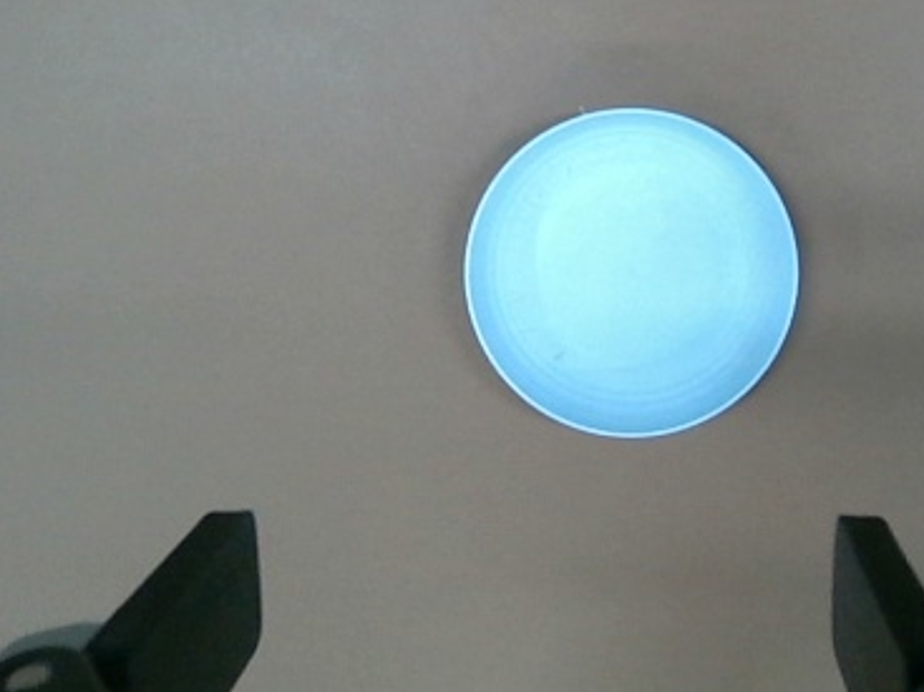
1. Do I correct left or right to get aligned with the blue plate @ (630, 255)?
Right.
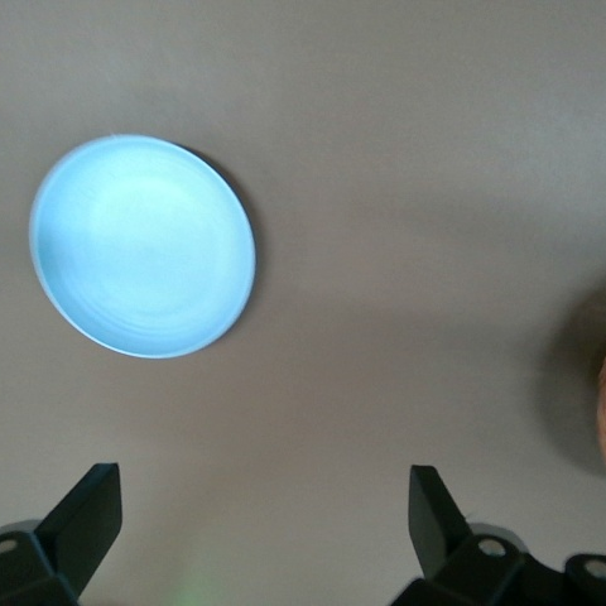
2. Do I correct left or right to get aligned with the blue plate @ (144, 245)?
Left.
